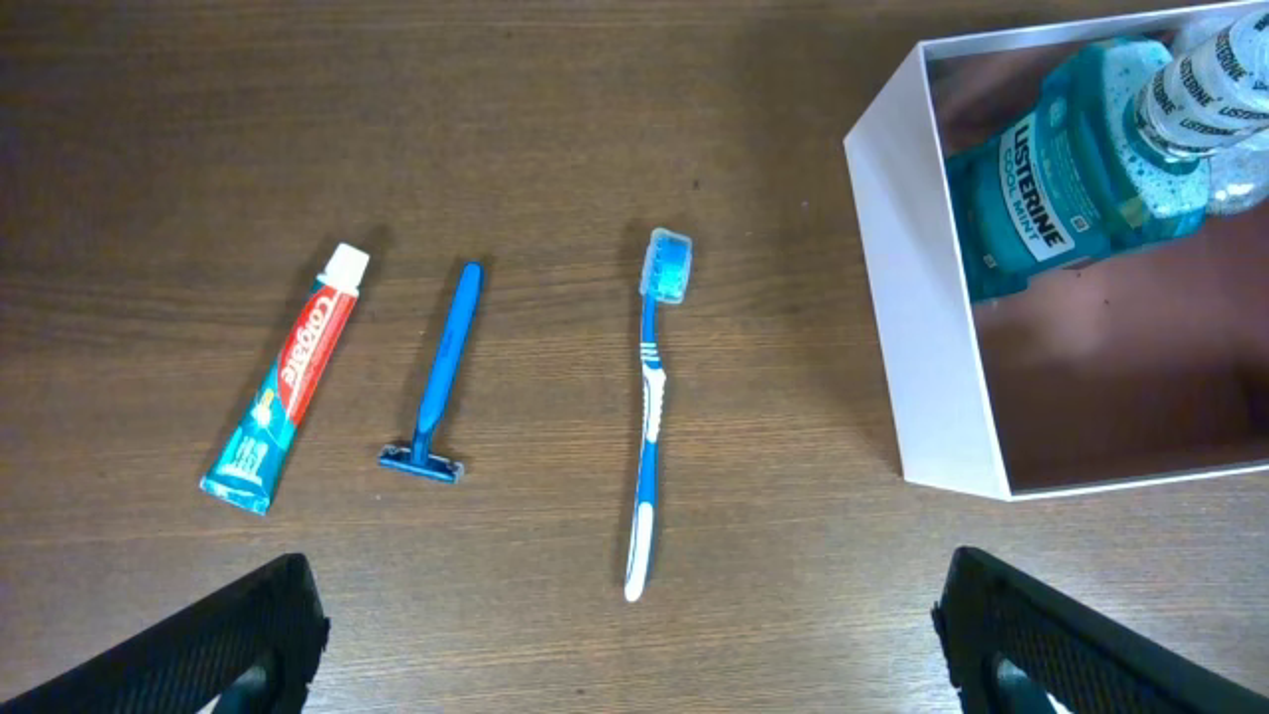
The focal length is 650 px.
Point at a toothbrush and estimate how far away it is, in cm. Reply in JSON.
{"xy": [667, 264], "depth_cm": 33.3}
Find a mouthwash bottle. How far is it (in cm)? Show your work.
Pixel: (1081, 189)
Edges: (1084, 49), (1149, 244)
Span in the image = sqrt((1149 - 1084)^2 + (244 - 49)^2) = 206 px
Physical span ≈ 7.4 cm
Depth = focal length * physical span / span in the image = 650 * 7.4 / 206 = 23.3 cm
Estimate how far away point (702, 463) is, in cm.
33.6
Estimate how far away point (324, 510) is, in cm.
33.2
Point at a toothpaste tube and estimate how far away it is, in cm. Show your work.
Pixel: (240, 478)
Edges: (230, 503), (356, 251)
Span in the image = sqrt((356 - 230)^2 + (503 - 251)^2) = 282 px
Physical span ≈ 14.1 cm
Depth = focal length * physical span / span in the image = 650 * 14.1 / 282 = 32.5 cm
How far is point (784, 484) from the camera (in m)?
0.336
